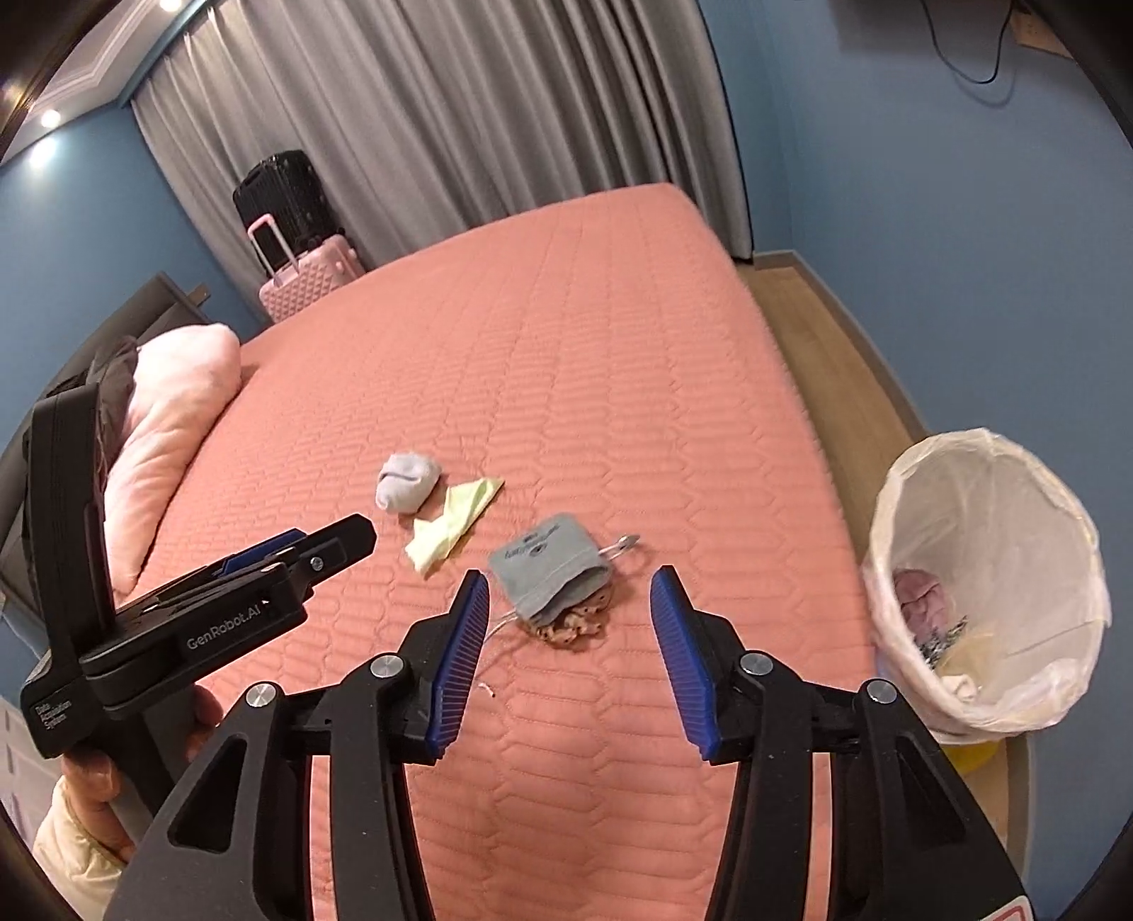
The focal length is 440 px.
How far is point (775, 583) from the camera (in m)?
0.256
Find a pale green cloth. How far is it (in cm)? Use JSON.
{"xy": [434, 538], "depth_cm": 36.6}
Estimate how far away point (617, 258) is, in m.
0.646
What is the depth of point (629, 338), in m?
0.477
